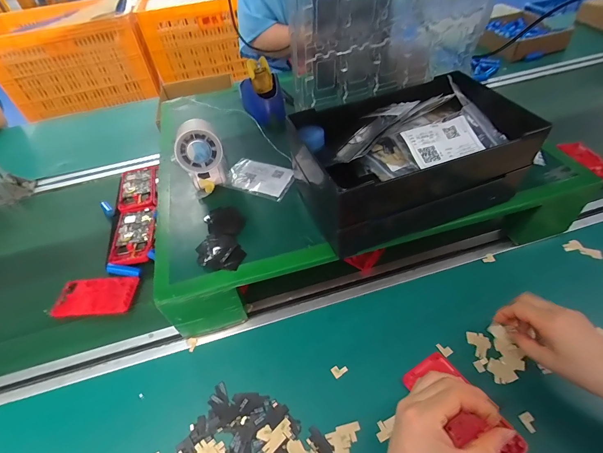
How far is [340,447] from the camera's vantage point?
0.362 metres

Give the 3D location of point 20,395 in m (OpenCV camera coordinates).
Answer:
(-0.358, 0.214, 0.420)

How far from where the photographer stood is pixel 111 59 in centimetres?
151.4

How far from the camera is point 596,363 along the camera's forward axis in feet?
1.064

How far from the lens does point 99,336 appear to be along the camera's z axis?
19.85 inches

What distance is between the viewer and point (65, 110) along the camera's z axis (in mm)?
1580

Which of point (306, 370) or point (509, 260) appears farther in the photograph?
point (509, 260)

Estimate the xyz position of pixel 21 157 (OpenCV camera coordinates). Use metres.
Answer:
(-0.759, -0.187, 0.892)

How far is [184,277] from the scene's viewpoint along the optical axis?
1.298 feet

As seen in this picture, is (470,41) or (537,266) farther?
(537,266)

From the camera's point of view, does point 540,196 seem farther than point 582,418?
Yes

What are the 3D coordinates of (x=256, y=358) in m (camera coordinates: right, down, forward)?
(-0.059, 0.173, 0.432)

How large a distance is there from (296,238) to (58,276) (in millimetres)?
452

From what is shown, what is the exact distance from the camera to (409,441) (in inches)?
10.57

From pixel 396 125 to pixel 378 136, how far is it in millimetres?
43

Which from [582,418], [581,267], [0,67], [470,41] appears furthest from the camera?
[0,67]

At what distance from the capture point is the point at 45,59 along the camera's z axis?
56.17 inches

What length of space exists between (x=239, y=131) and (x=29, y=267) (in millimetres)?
451

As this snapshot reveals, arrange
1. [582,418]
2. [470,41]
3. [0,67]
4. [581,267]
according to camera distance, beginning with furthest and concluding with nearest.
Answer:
[0,67] > [581,267] > [470,41] > [582,418]

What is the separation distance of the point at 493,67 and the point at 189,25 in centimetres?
130.3

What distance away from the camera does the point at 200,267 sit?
1.321ft

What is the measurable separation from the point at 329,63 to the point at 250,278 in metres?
0.273

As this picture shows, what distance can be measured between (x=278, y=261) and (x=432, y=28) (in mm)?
347
